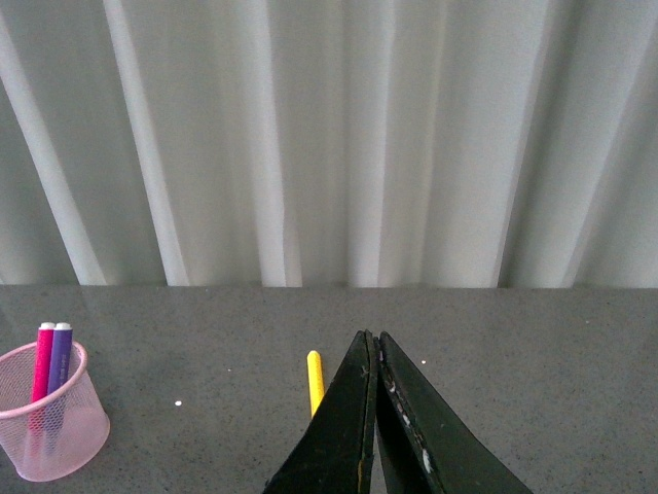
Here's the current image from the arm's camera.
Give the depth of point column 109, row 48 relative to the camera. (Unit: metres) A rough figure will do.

about 0.52 m

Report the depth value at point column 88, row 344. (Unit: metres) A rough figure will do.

about 0.54 m

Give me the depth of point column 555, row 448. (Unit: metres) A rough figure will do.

about 0.40 m

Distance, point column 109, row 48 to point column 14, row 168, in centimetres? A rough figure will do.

about 24 cm

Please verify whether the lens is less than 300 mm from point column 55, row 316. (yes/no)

no

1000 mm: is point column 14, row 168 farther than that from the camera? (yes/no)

no

